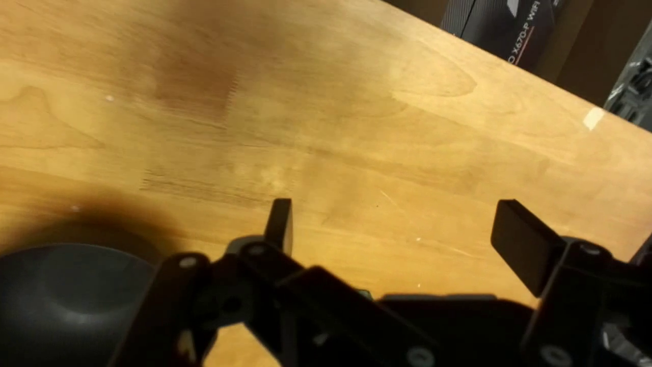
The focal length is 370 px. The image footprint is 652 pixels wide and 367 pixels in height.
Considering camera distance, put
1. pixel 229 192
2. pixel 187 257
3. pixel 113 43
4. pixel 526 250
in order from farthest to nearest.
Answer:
pixel 229 192
pixel 113 43
pixel 526 250
pixel 187 257

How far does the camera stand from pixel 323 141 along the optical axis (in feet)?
1.185

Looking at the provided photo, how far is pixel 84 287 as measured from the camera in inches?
13.95

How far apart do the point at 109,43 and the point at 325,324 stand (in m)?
0.297

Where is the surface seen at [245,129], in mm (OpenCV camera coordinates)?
(-74, -50, 337)

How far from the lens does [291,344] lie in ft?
0.323

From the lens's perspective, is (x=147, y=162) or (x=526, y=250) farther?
(x=147, y=162)

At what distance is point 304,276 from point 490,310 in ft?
0.152

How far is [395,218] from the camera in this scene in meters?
0.420

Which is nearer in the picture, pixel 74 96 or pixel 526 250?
pixel 526 250

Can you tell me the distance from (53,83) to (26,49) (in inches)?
1.07

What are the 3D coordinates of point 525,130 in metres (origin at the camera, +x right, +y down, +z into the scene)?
(0.221, -0.061, 0.418)

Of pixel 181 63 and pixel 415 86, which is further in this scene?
pixel 415 86

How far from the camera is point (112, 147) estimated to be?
316 mm

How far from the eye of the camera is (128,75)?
0.297 metres

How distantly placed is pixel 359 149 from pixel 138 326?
0.308 metres

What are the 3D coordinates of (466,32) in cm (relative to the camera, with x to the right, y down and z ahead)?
(32.1, -35.2, 86.3)

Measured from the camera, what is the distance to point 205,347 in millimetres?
106

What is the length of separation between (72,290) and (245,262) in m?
0.336

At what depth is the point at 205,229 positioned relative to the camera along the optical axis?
369 mm

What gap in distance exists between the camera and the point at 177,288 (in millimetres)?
95

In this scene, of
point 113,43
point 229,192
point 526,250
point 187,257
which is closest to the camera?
point 187,257

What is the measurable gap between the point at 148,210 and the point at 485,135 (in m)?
0.351
